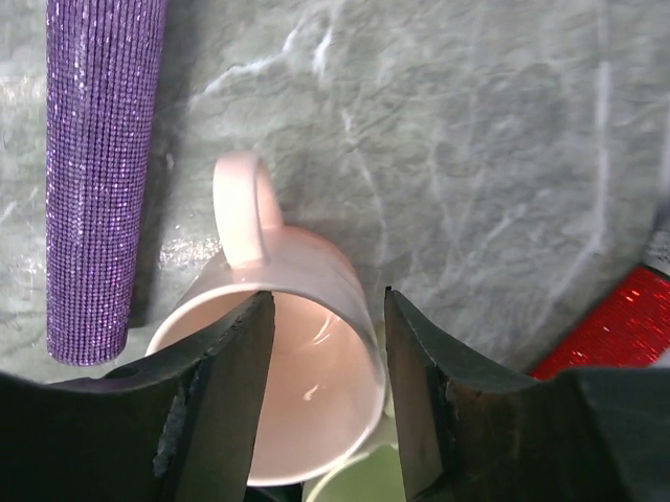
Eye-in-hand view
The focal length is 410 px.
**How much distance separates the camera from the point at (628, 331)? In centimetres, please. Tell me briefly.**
The point at (628, 331) lies at roughly 22.3 centimetres from the camera.

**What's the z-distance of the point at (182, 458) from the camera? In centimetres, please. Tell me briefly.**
In this image, the depth of the point at (182, 458) is roughly 6.9 centimetres.

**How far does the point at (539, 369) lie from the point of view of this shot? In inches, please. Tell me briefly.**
Along the camera's viewing axis, the point at (539, 369) is 9.8 inches out.

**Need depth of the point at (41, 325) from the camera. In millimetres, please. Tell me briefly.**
Along the camera's viewing axis, the point at (41, 325) is 231 millimetres out.

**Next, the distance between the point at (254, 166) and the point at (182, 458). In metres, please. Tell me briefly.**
The estimated distance from the point at (182, 458) to the point at (254, 166) is 0.096 metres.

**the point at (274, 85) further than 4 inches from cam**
yes

